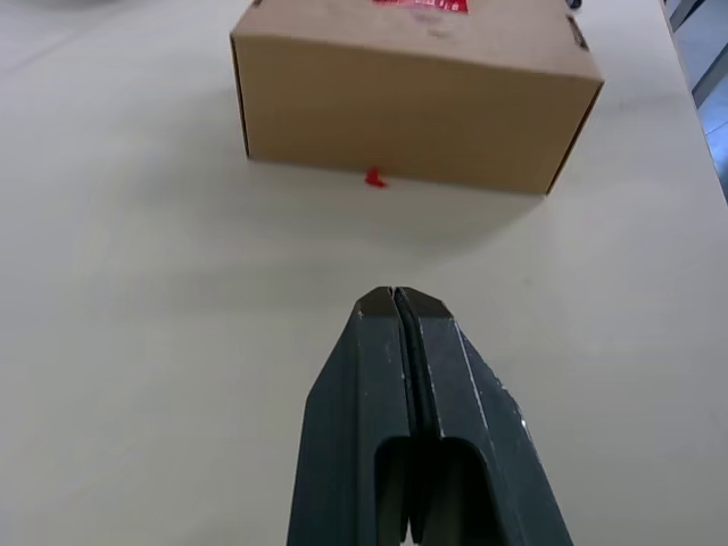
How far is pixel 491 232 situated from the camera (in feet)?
0.638

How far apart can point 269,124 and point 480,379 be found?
17.1 cm

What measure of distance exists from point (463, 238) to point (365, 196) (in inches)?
1.88

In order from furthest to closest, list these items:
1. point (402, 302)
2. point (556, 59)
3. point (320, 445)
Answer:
1. point (556, 59)
2. point (402, 302)
3. point (320, 445)

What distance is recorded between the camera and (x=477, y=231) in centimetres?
19.4

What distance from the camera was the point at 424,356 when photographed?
0.067m

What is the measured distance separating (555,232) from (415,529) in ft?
0.533

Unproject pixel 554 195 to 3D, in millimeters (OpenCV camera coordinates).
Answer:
(91, -38, 213)

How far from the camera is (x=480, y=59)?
0.175m

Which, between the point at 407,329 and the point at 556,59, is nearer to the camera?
the point at 407,329

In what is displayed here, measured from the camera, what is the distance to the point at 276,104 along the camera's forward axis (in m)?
0.195

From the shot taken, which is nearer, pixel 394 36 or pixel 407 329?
pixel 407 329

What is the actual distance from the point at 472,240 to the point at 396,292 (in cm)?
11.2

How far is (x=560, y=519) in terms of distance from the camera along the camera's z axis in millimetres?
54

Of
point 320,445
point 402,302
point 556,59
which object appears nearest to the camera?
point 320,445

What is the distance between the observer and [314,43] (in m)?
0.176

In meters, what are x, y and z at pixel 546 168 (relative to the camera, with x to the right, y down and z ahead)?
(0.083, -0.048, 0.202)

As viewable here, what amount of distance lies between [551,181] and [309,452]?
188 mm

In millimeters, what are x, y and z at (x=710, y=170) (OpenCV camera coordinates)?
(183, -55, 233)

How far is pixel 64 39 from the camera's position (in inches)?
11.53

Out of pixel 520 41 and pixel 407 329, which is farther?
pixel 520 41

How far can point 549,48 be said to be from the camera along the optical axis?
0.610 ft
